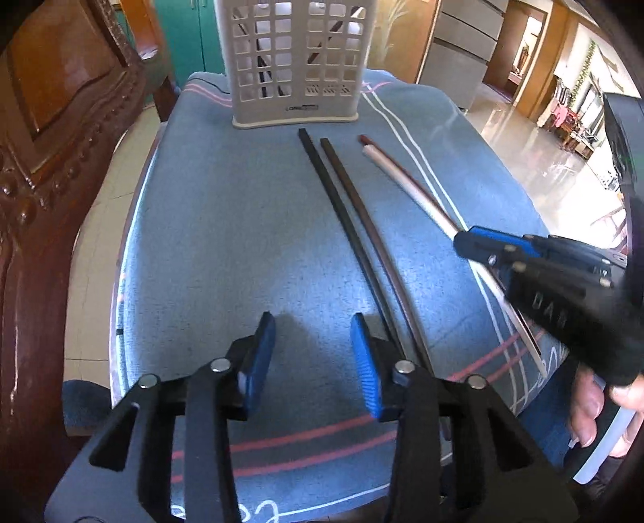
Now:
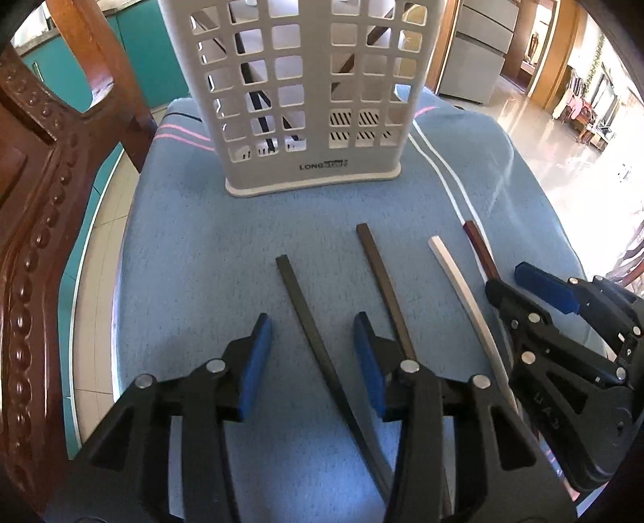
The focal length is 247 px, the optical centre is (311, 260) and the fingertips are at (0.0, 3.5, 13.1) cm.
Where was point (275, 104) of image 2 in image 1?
[273, 64]
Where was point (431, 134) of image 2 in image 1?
[387, 100]
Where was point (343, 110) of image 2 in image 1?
[314, 69]
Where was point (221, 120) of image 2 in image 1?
[239, 72]
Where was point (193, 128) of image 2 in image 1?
[209, 89]
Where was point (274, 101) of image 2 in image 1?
[272, 63]
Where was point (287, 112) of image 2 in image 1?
[280, 70]
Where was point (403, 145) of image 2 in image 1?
[358, 98]
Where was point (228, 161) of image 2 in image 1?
[238, 100]
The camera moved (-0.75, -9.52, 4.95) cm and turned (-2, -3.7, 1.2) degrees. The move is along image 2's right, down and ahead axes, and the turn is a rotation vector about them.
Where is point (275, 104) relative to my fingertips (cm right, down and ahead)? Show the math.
Same point in image 1: (273, 64)
Lens distortion: too large to triangulate
Depth ≈ 11.3 cm
Right of the camera ≈ -2.0 cm
Down from the camera ≈ -8.4 cm
From the fingertips = (right, down, depth) - fingertips = (-2.0, -8.4, 11.3) - (0.0, 3.5, 13.1) = (-2.0, -11.9, -1.8) cm
Is that point where the fingertips would close? no
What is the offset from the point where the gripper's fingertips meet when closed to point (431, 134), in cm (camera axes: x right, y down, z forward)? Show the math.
Same point in image 1: (387, 100)
Lens distortion: too large to triangulate
Depth ≈ 19.4 cm
Right of the camera ≈ 11.4 cm
Down from the camera ≈ -12.0 cm
From the fingertips = (right, down, depth) - fingertips = (11.4, -12.0, 19.4) - (0.0, 3.5, 13.1) = (11.4, -15.5, 6.3) cm
Is that point where the fingertips would close? no
